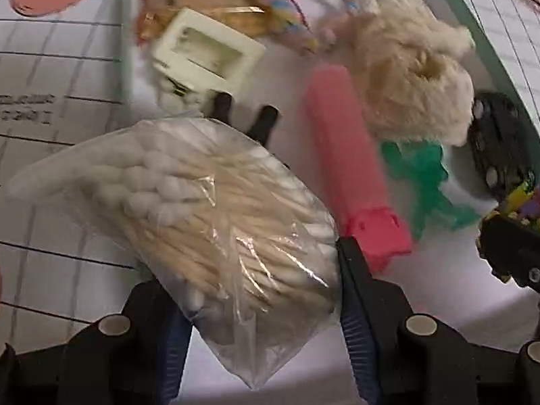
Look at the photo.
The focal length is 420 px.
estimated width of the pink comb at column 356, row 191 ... 3 centimetres.
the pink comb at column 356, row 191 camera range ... 18 centimetres.
